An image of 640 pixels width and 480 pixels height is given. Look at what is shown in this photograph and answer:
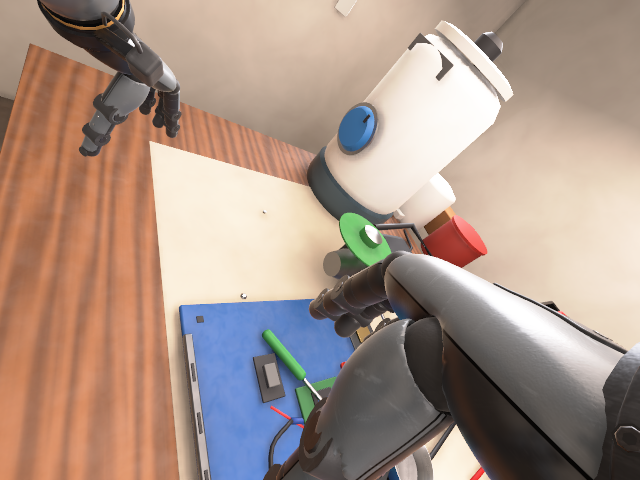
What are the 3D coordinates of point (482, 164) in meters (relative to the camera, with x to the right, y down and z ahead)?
(1.226, -0.570, 2.249)

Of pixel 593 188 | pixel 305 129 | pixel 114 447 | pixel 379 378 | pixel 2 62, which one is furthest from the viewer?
pixel 305 129

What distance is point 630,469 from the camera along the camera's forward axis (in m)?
0.04

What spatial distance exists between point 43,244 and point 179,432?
0.46 m

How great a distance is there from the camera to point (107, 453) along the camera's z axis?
0.48 meters

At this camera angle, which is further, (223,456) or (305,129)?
(305,129)

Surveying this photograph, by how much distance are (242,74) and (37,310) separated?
180.8 cm

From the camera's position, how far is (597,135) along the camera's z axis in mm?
1783

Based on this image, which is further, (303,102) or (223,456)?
(303,102)

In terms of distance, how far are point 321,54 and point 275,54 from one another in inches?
12.24

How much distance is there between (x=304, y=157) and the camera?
1541 mm

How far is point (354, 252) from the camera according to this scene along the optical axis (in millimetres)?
811

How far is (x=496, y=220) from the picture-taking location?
7.024 feet

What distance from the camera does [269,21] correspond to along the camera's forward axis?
170.9cm

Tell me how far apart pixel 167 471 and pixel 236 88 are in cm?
203.2

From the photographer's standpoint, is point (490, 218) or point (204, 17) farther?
point (490, 218)

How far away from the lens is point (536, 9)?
208.5 cm

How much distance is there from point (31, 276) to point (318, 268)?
74.3cm

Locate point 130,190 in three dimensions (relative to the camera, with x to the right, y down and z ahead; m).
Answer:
(-0.504, -0.132, 0.793)

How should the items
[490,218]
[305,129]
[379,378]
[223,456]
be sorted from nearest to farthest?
[379,378] → [223,456] → [490,218] → [305,129]

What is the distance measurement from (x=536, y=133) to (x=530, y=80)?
0.39 meters

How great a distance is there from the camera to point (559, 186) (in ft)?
6.21

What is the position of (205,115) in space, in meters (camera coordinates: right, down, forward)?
(-0.468, -0.508, 1.217)
